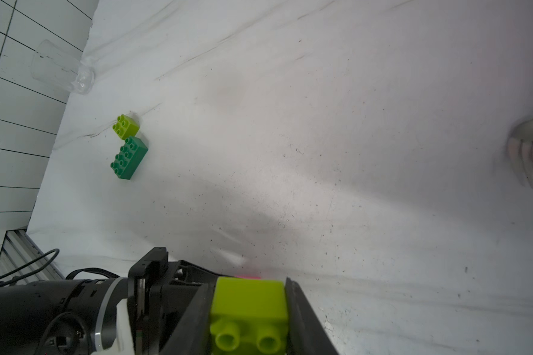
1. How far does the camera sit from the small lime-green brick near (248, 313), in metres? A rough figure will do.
Roughly 0.08 m
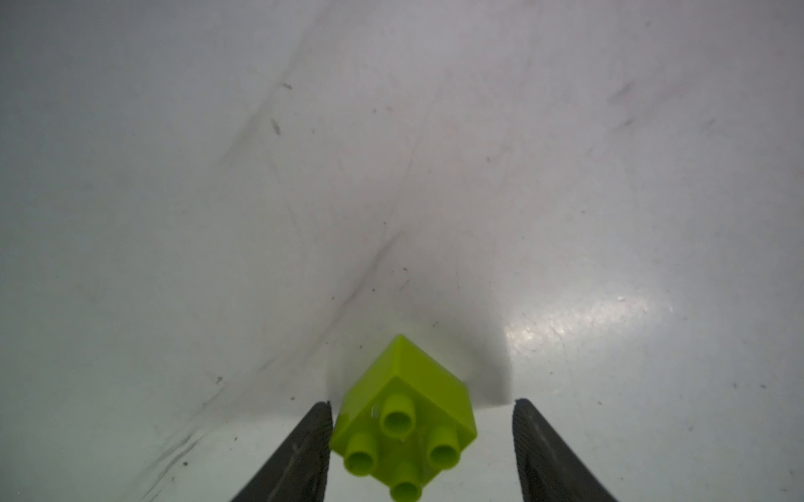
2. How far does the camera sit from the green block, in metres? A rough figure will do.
Roughly 0.07 m
